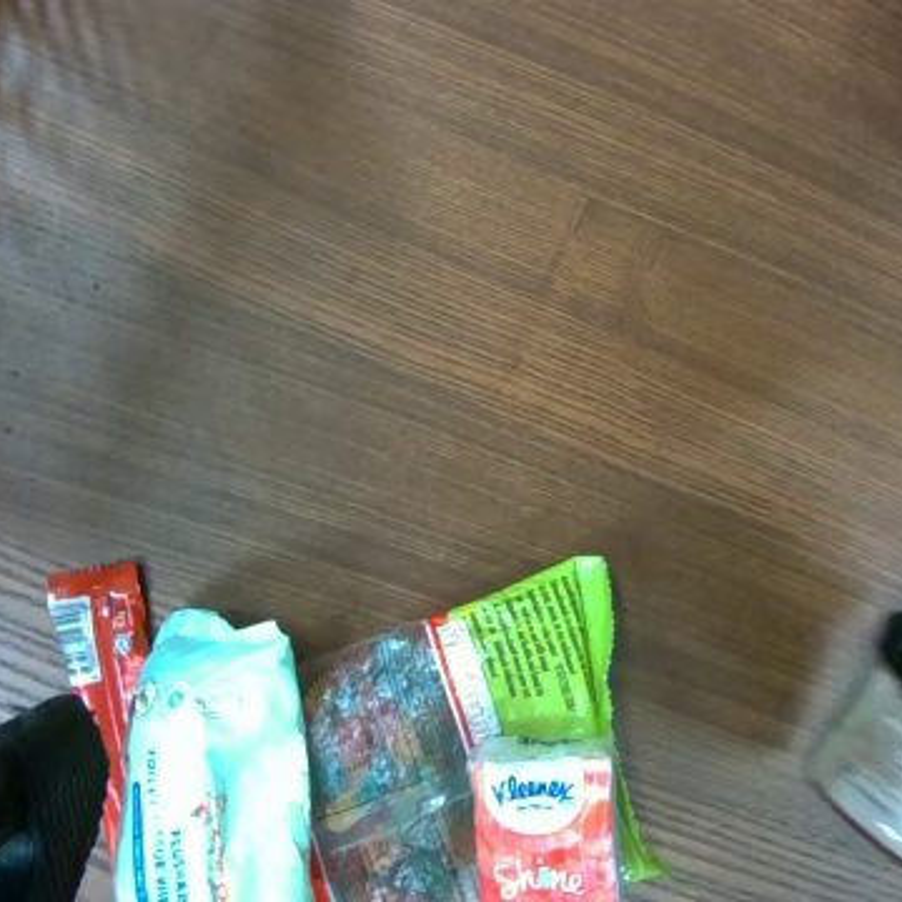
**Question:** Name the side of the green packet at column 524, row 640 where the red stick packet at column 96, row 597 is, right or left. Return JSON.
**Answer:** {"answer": "left"}

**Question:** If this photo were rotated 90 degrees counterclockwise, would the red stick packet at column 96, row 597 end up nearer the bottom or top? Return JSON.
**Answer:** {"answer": "bottom"}

